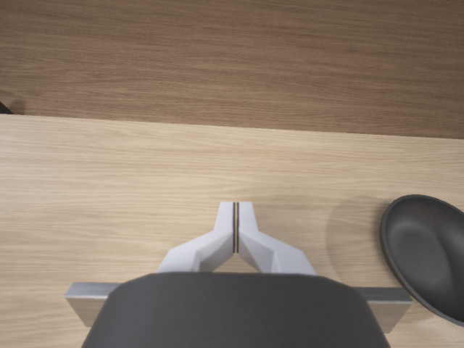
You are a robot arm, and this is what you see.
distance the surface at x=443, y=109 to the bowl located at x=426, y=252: 227.6 cm
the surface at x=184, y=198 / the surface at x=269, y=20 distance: 265.9 cm
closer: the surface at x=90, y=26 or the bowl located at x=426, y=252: the bowl located at x=426, y=252
